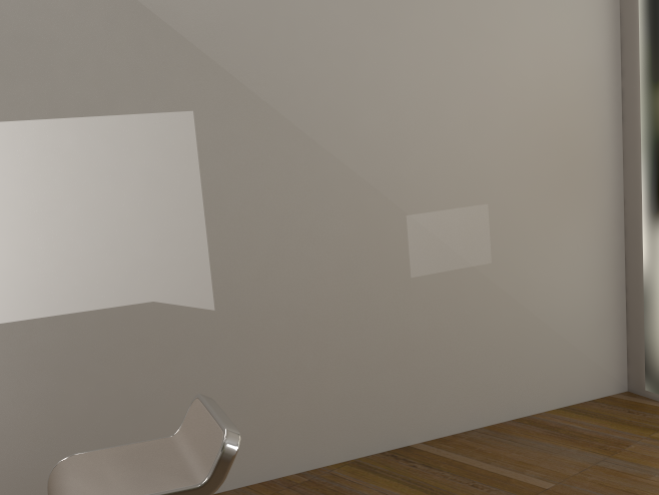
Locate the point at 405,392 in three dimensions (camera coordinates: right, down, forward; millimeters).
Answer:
(365, 697, 4252)

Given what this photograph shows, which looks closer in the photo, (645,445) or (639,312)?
(645,445)

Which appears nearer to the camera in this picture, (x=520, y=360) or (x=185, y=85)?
(x=185, y=85)

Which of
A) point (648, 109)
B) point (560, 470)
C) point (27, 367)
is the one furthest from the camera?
point (648, 109)

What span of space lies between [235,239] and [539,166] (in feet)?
5.38

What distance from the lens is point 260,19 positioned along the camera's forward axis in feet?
12.4

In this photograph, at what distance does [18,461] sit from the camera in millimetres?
3534

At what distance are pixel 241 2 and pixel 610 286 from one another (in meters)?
2.46

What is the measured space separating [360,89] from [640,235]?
69.3 inches

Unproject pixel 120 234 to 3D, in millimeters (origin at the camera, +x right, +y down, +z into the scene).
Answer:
(-839, -50, 3623)

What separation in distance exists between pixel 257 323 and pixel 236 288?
0.19 metres

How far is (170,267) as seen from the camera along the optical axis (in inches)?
146

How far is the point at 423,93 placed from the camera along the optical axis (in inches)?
163

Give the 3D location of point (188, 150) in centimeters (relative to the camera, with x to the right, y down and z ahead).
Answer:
(-58, -40, 371)

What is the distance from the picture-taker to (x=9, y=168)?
3427 mm

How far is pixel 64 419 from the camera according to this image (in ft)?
11.8

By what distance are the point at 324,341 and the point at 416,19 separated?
154cm

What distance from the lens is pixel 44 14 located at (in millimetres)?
3432

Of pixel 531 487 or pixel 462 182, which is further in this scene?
pixel 462 182

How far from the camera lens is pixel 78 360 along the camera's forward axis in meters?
3.60

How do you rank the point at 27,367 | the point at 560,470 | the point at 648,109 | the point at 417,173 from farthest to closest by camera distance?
the point at 648,109
the point at 417,173
the point at 560,470
the point at 27,367

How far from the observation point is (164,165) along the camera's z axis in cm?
367

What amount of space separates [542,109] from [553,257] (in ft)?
2.48
